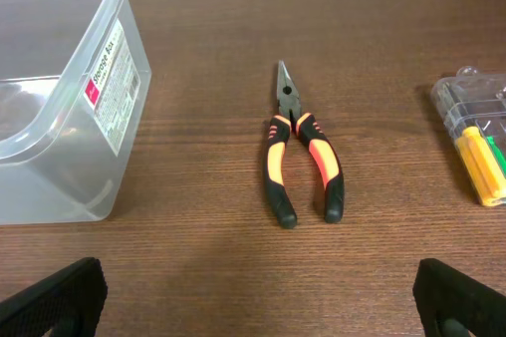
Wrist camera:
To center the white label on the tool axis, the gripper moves 10.2 cm to the left and 2.4 cm up.
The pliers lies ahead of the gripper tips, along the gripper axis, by 17.1 cm.
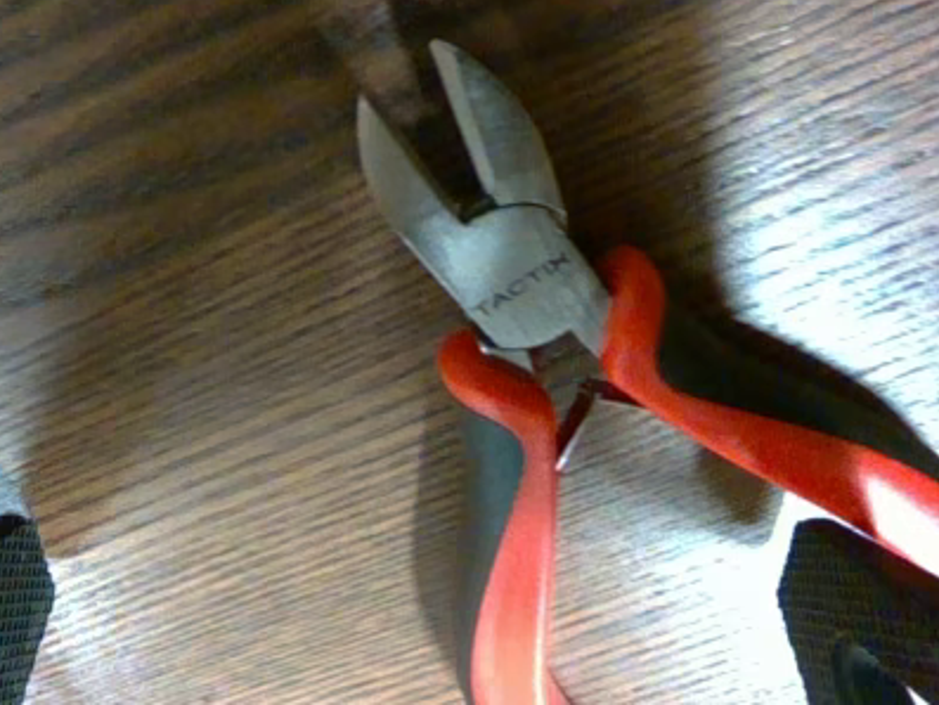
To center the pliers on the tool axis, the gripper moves 4.2 cm to the right and 2.0 cm up.
